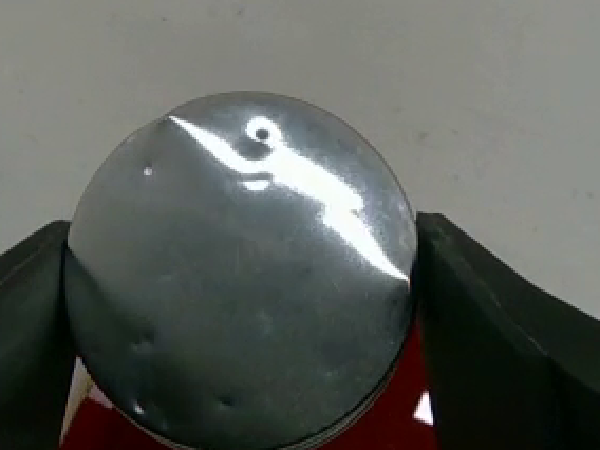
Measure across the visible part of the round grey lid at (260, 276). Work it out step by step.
Real span: about 5.5 cm
Endpoints: (66, 276), (408, 276)
Span in pixels = 408 - 66 = 342 px
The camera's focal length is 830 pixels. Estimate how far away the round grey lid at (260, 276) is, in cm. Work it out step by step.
Depth = focal length * real span / span in pixels = 830 * 5.5 / 342 = 13.3 cm
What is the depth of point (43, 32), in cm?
35.4
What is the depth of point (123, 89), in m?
0.340
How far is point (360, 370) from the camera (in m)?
0.127
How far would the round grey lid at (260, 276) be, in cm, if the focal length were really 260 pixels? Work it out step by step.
Depth = focal length * real span / span in pixels = 260 * 5.5 / 342 = 4.2 cm
